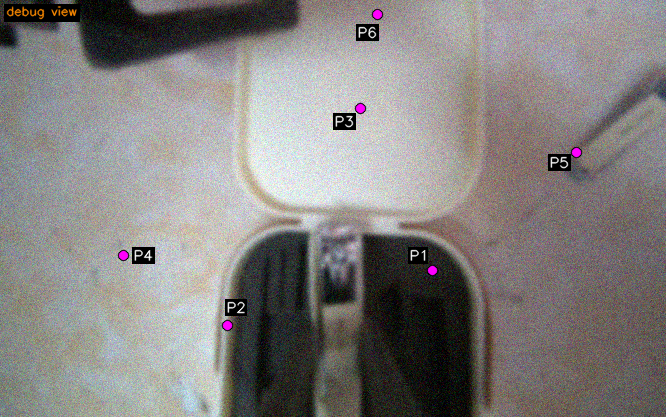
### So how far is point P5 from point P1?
8.7 cm

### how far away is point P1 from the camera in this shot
10.3 cm

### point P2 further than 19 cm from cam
no

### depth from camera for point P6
11.5 cm

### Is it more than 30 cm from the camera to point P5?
no

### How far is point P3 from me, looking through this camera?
10.7 cm

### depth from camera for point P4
12.3 cm

